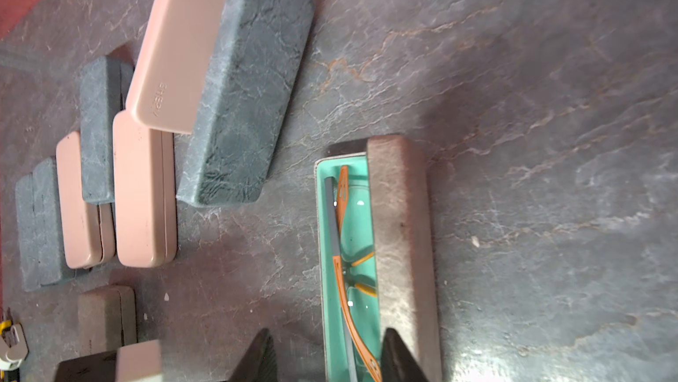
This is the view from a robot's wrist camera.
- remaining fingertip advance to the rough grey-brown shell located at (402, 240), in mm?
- roughly 70 mm
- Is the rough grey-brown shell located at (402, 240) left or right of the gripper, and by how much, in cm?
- right 4.1 cm
